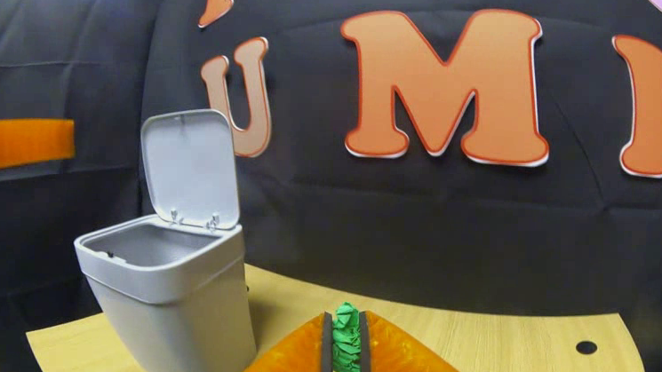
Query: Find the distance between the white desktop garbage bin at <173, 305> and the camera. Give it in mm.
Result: It's 254 mm away.
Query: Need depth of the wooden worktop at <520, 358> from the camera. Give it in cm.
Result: It's roughly 33 cm from the lens.
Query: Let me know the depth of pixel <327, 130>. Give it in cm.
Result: Somewhere near 55 cm.
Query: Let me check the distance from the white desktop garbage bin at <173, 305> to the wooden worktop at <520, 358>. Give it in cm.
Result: ~55 cm
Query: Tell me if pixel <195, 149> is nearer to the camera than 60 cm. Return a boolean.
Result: True
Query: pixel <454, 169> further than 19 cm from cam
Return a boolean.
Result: True
